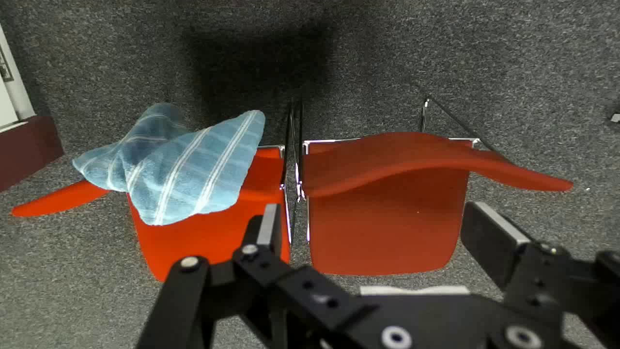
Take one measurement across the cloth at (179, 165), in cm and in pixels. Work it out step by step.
Real size ≈ 29.0 cm
Edges: (78, 157), (247, 171)
Size in pixels = √((247 − 78)² + (171 − 157)²) = 170 px
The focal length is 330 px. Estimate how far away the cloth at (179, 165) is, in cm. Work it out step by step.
Distance = focal length × real size ÷ size in pixels = 330 × 29.0 ÷ 170 = 56.3 cm
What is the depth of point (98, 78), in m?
1.20
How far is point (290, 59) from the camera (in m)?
1.18
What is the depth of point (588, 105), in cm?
126.0
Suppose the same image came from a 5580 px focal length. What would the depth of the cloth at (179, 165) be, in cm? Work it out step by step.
Distance = focal length × real size ÷ size in pixels = 5580 × 29.0 ÷ 170 = 951.9 cm
